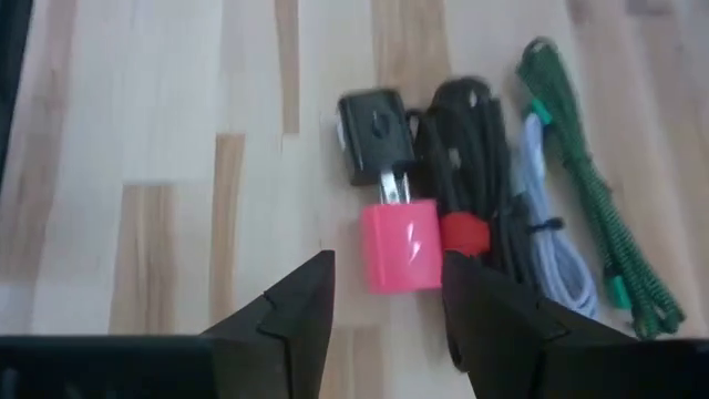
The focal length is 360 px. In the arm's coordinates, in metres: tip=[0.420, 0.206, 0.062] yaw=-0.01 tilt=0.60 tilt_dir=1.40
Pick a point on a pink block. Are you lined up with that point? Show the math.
Pink block: at (401, 246)
Spot straight below the gripper: (365, 270)
Offset right in the image ≈ 0.014 m
Offset up in the image ≈ 0.009 m
Image right, in the arm's axes = (cos(yaw), sin(yaw)) = (cos(-0.01), sin(-0.01)) = (1.000, -0.010)
Image up, in the arm's axes = (-sin(yaw), cos(yaw)) = (0.010, 1.000)
Move = offset right × image right + offset up × image up = 0.014 × (1.000, -0.010) + 0.009 × (0.010, 1.000) = (0.014, 0.009) m
New position = tip + move = (0.420, 0.206) + (0.014, 0.009) = (0.434, 0.215) m
Length of the move = √(0.014² + 0.009²) = 0.017 m
Lined up (within 0.02 m)? 0.017 < 0.02, so yes
